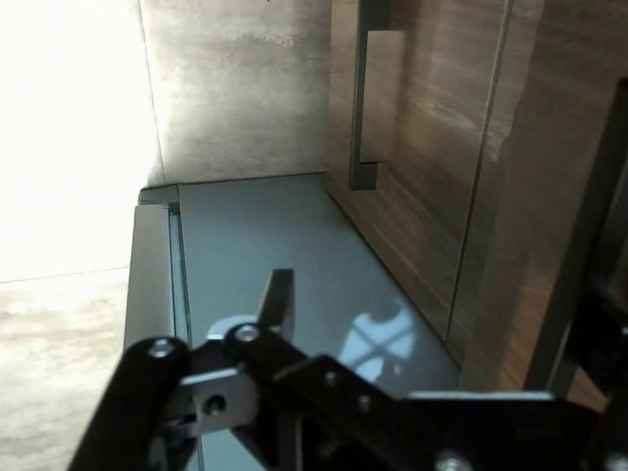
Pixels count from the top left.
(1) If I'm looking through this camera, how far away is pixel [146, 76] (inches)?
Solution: about 29.1 in
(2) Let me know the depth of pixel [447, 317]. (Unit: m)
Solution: about 0.461 m
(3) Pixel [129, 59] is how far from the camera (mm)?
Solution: about 723 mm
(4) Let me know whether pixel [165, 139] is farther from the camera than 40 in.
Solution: no
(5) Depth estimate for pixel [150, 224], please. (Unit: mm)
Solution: about 708 mm
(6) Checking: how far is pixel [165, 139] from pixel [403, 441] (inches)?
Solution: about 30.8 in
